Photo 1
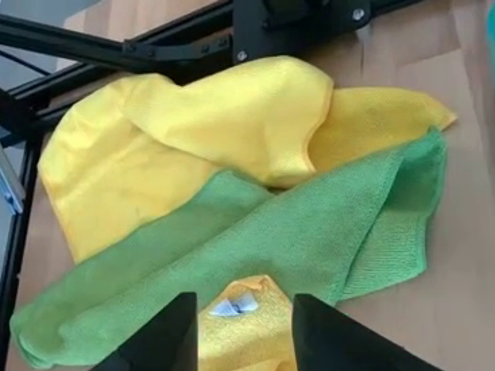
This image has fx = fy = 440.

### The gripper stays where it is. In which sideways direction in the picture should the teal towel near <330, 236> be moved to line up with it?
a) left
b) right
a) left

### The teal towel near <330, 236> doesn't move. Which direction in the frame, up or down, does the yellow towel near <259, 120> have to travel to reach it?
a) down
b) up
a) down

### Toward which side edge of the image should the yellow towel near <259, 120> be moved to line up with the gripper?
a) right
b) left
b) left

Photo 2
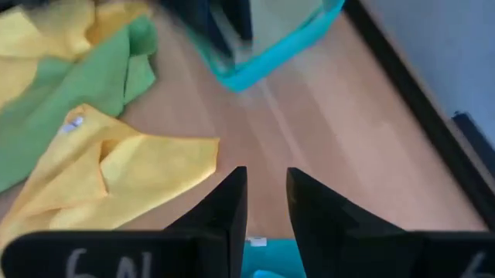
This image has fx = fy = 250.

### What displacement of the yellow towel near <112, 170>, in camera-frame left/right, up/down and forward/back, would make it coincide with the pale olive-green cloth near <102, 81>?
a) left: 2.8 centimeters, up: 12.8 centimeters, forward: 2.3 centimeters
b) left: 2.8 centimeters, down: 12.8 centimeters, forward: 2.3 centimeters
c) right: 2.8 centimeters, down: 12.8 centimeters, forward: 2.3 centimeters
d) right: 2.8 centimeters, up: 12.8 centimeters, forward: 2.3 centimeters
a) left: 2.8 centimeters, up: 12.8 centimeters, forward: 2.3 centimeters

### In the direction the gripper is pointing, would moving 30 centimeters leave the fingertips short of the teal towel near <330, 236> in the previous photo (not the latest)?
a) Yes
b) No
b) No

